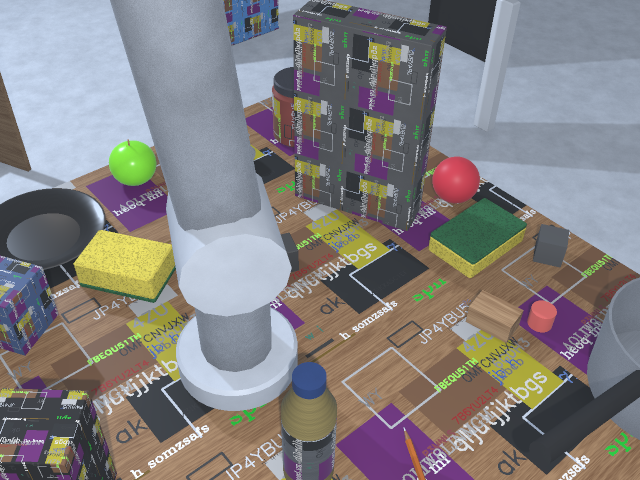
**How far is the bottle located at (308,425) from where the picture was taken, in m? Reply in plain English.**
Maybe 0.627 m.

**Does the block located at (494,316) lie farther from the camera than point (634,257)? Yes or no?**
no

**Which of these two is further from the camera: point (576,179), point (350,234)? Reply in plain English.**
Point (576,179) is farther.

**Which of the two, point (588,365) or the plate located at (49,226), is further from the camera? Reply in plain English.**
The plate located at (49,226), by depth.

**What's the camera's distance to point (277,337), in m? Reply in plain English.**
Roughly 0.800 m.

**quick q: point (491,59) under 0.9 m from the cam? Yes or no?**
no

